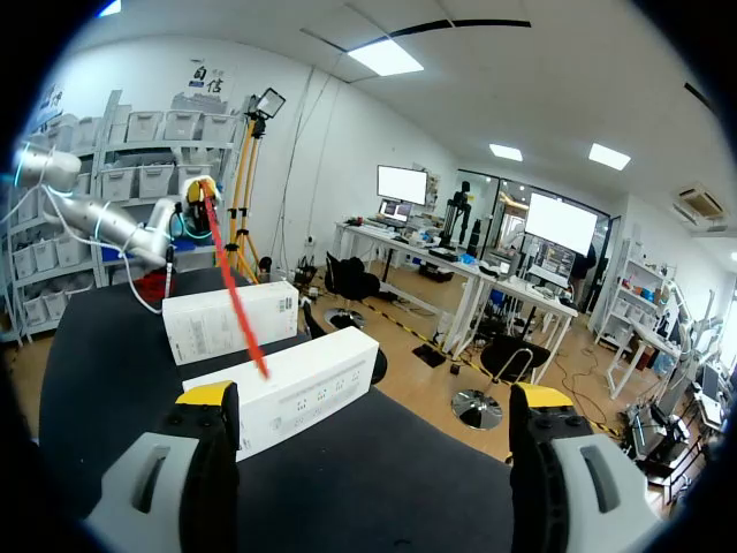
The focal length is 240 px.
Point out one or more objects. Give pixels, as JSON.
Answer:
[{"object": "red tape", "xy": [233, 288]}]

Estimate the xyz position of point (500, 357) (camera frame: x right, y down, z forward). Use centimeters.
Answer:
(62.3, 37.5, 104.9)

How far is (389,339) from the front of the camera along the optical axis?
6.559 ft

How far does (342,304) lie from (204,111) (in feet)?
7.986

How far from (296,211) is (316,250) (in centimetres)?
64.3

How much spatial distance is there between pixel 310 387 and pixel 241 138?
6.759 feet

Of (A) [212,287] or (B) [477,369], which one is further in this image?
(B) [477,369]

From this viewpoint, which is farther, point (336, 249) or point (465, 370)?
point (336, 249)

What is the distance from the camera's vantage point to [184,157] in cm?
116.3

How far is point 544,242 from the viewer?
5.415ft

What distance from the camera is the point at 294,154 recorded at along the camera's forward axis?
2.383m

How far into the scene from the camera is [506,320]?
8.260 ft

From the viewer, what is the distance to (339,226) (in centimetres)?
246.6

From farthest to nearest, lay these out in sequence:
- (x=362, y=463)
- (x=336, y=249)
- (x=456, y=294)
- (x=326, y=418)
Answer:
(x=456, y=294), (x=336, y=249), (x=326, y=418), (x=362, y=463)

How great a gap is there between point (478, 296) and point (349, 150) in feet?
8.332

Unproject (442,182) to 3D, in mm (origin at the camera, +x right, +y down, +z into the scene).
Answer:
(1572, -2297, 5130)

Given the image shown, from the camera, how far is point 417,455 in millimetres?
285

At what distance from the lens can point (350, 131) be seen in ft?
9.240
